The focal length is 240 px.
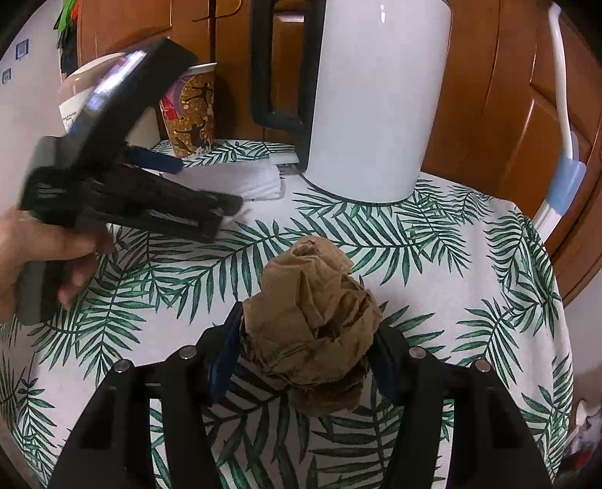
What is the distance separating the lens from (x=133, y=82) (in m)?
0.072

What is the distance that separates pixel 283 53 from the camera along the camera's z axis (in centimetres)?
22.9

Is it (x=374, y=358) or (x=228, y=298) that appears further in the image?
(x=228, y=298)

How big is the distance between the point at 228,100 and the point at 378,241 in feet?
0.935

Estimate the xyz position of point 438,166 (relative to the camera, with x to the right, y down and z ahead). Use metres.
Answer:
(0.204, -0.117, 0.293)

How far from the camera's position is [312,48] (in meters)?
0.146

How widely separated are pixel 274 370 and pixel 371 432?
6.5 cm

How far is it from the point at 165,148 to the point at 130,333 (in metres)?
0.315

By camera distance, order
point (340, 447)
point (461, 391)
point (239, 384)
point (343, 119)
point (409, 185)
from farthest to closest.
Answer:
point (409, 185) > point (343, 119) > point (239, 384) > point (340, 447) > point (461, 391)

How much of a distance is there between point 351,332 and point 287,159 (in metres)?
0.194

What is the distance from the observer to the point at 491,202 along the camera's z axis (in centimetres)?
24.2

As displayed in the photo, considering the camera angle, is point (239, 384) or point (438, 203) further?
point (438, 203)

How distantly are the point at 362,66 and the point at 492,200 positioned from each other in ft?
0.828

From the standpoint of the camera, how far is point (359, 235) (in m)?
0.192

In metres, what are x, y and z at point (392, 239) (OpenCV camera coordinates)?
(0.077, -0.004, 0.190)

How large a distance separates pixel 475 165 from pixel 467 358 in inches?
11.72

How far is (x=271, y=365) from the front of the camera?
9.1 centimetres

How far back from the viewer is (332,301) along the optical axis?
0.293 feet

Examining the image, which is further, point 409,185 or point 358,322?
point 409,185

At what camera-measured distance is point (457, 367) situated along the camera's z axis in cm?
6.7

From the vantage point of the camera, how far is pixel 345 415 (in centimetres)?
9.8

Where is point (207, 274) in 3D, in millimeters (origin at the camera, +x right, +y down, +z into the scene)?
(-66, 21, 157)

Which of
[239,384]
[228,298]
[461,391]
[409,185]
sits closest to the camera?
[461,391]
